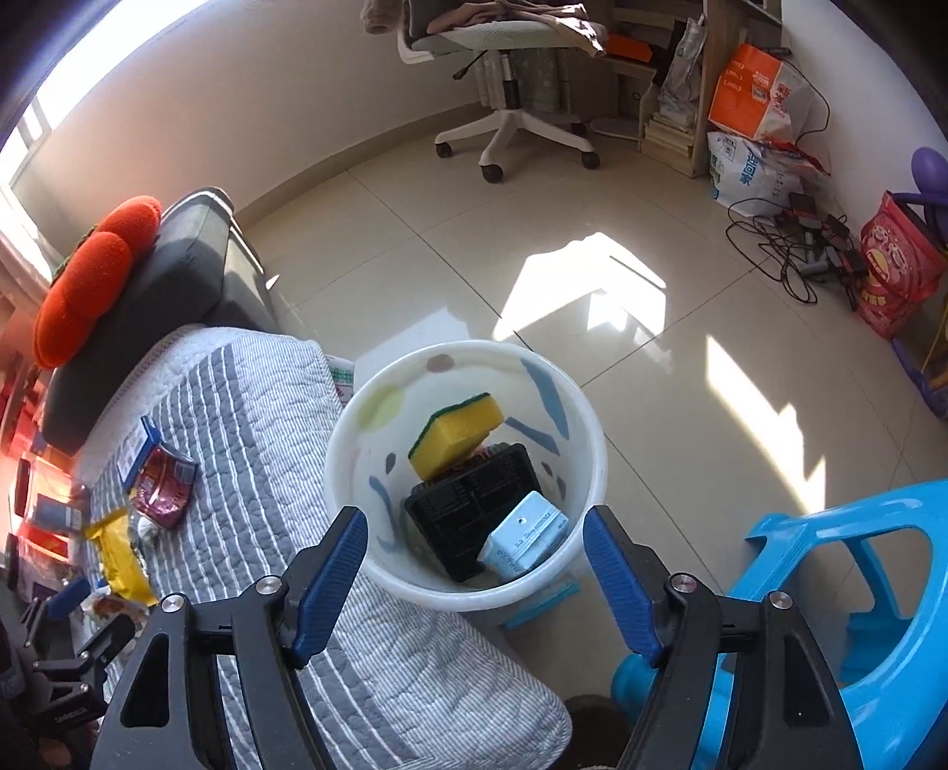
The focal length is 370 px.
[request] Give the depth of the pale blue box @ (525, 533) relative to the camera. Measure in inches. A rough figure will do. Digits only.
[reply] 10
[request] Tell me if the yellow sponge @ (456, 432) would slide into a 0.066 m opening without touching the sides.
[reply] Yes
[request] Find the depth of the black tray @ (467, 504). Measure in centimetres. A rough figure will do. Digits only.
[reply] 28
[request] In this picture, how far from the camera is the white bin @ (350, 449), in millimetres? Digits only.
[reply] 255
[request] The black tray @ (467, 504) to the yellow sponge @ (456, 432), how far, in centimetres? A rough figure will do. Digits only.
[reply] 6
